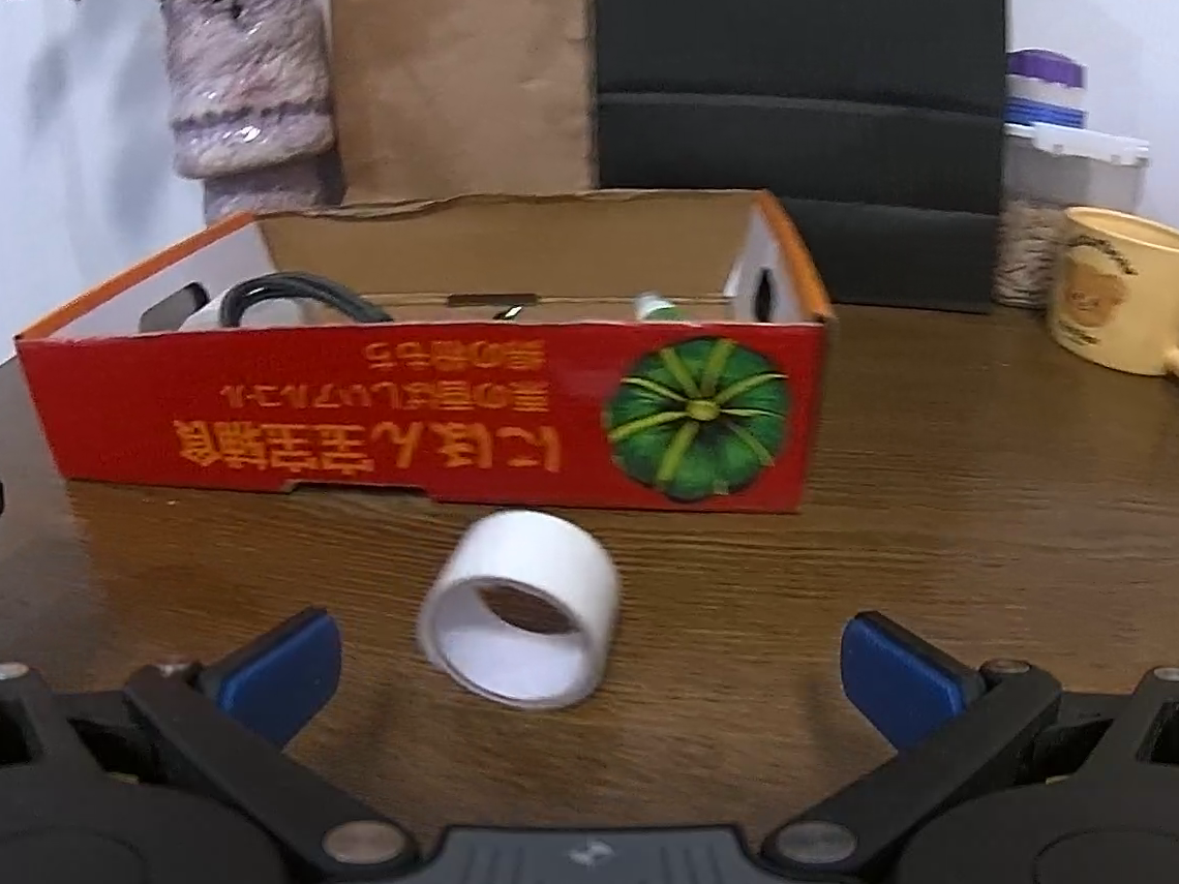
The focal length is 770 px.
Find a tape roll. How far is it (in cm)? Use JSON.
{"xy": [548, 558], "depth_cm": 17.7}
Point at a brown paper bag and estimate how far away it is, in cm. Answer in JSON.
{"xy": [462, 64], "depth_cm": 48.8}
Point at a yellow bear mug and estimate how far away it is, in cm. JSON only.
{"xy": [1128, 274], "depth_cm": 34.0}
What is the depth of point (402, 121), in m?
0.518
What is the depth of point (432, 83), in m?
0.499
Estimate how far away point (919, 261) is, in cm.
43.9
